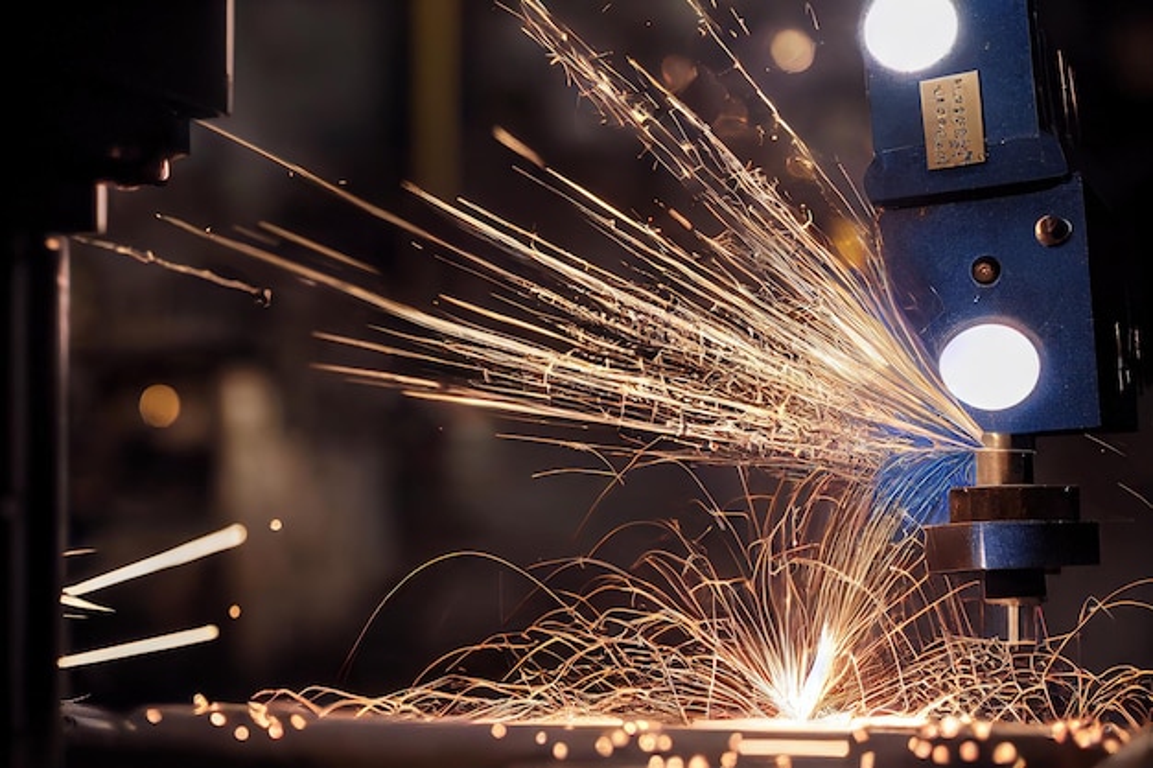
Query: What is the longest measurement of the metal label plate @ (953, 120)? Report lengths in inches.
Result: 1.6 inches
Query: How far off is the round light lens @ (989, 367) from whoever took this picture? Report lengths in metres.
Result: 0.930 metres
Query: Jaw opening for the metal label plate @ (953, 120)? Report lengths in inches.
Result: 1.1 inches
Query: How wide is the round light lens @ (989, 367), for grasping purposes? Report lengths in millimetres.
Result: 45 millimetres
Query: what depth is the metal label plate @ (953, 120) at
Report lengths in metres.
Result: 0.937 metres
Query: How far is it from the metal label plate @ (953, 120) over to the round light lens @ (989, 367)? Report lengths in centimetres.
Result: 11.3 centimetres
